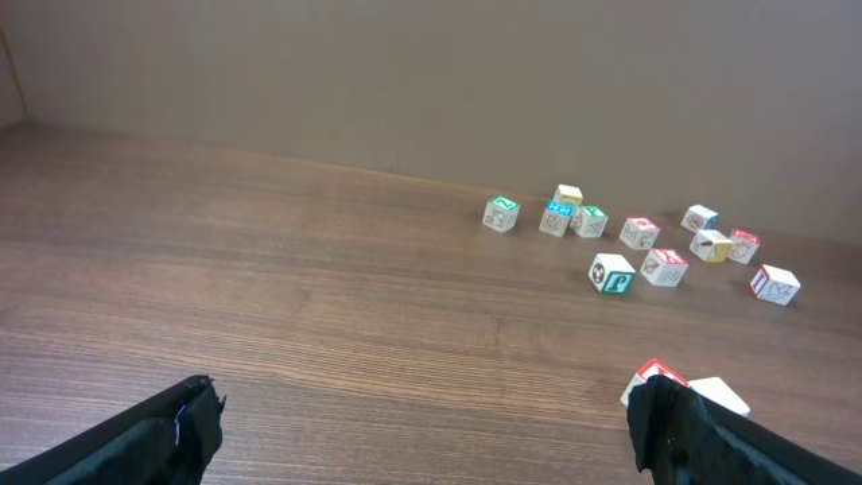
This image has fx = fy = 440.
**Question:** Set the gripper width for the cream cube at pixel column 639, row 235: how wide is it in cm?
**Answer:** 3.9 centimeters

**Question:** how far away is the red-faced cube at pixel column 746, row 241 from the camera in this shot
Measure in cm.
**Answer:** 54.4 centimeters

**Question:** Depth estimate for the cream cube at pixel column 639, row 235, please. Measure in cm.
**Answer:** 53.4 centimeters

